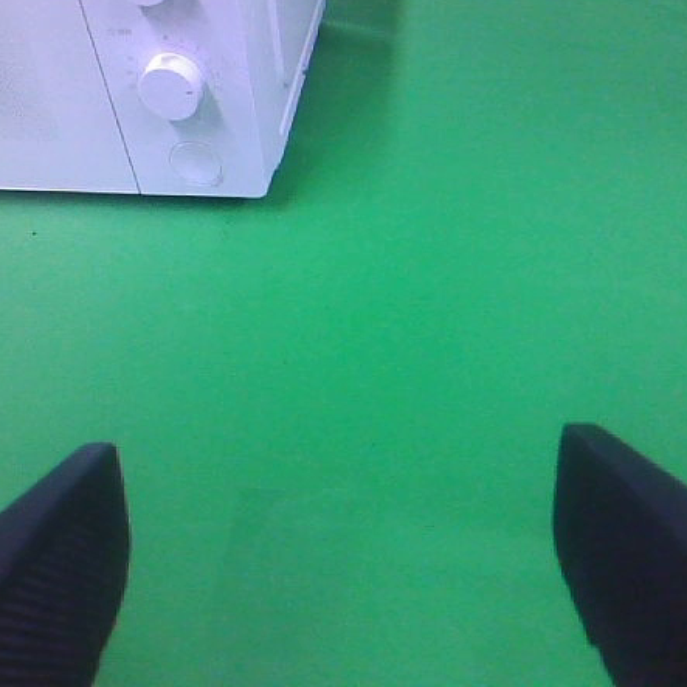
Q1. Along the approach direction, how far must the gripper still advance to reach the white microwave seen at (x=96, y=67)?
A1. 39 cm

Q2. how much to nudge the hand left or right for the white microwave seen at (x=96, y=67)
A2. 13 cm left

